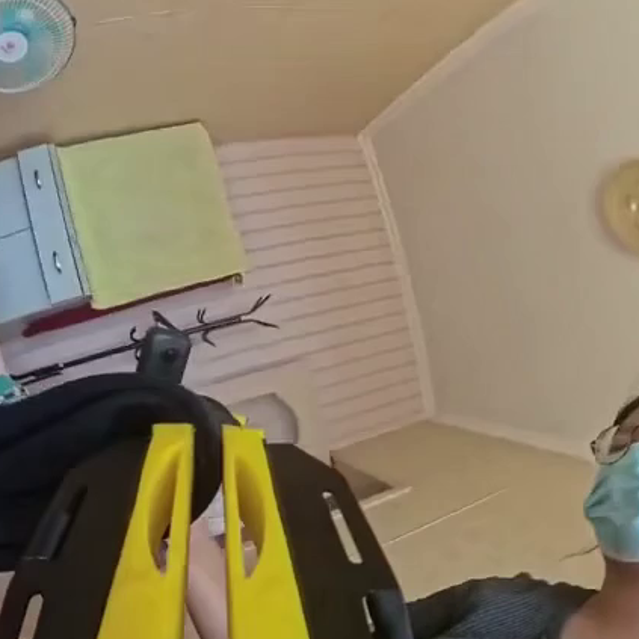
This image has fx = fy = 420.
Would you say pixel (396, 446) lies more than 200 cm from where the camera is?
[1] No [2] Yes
2
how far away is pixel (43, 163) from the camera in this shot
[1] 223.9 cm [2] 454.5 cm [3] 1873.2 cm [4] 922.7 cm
1
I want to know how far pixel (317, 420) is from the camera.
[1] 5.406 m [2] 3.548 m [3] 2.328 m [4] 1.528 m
2
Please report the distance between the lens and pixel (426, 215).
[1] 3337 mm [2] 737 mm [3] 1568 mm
1
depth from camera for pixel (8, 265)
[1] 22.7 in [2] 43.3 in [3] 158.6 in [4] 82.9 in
4
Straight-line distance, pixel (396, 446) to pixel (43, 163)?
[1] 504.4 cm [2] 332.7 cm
2
